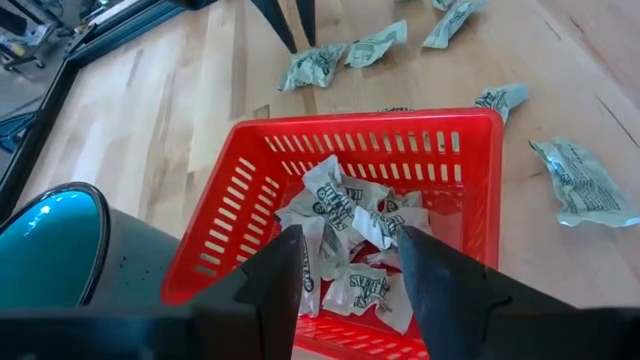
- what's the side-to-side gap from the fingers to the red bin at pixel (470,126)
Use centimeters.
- Estimate: 5.7 cm right.
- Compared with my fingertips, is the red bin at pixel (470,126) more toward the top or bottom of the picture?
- The red bin at pixel (470,126) is closer to the top edge than the fingertips.
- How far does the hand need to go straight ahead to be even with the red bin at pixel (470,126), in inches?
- I'd say 2.0 in.
